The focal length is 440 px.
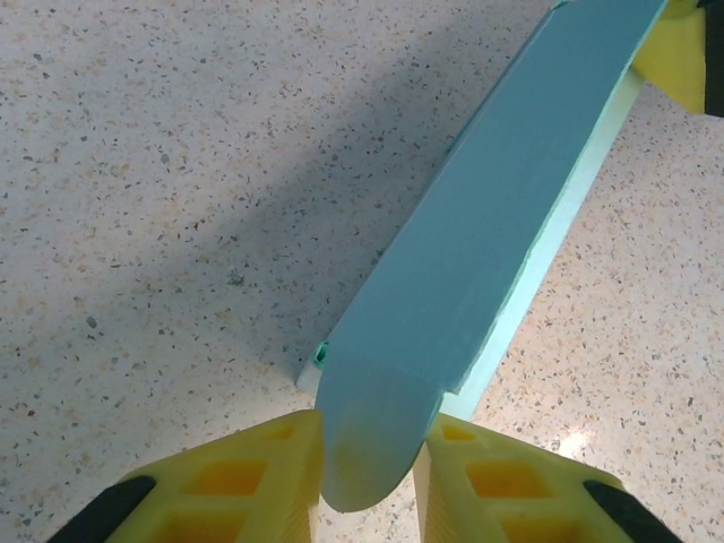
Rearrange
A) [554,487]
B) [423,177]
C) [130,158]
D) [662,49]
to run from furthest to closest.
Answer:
[423,177] > [130,158] > [662,49] > [554,487]

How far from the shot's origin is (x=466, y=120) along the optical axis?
260mm

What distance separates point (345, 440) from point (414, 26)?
264 mm

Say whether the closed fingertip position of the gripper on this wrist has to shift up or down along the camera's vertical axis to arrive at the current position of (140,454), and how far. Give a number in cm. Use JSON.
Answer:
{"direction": "down", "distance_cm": 4.2}

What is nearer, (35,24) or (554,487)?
(554,487)

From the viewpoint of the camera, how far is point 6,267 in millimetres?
191

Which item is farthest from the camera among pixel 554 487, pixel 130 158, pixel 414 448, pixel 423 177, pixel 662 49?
pixel 423 177

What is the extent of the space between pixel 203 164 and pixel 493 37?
7.94 inches

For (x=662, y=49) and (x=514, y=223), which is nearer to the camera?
(x=514, y=223)

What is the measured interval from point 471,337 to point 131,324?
0.544 feet

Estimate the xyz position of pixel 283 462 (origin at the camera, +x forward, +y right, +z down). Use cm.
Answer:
(6.9, -1.2, 3.0)

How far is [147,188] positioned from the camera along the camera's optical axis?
0.21m

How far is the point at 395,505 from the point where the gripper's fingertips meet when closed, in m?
0.12

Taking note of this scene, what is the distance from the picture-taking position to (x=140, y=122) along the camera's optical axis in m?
0.22

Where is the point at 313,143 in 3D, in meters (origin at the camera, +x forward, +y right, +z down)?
(0.237, -0.026, -0.069)

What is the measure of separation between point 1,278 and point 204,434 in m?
0.11

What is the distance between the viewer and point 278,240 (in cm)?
21.8

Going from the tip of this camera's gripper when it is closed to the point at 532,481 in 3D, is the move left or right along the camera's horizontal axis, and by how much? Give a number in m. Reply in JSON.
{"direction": "right", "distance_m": 0.025}

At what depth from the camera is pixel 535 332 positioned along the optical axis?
229mm

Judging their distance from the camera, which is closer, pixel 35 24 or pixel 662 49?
pixel 662 49

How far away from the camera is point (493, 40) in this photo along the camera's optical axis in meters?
0.28

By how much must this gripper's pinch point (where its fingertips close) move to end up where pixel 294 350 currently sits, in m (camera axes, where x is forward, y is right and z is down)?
(0.111, -0.032, 0.002)

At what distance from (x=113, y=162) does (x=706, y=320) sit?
332 mm

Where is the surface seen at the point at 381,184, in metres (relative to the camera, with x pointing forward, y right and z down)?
(0.237, 0.011, -0.046)

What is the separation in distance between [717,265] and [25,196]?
37.7 cm

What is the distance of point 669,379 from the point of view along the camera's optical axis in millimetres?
235

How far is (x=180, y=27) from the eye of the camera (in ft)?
0.79
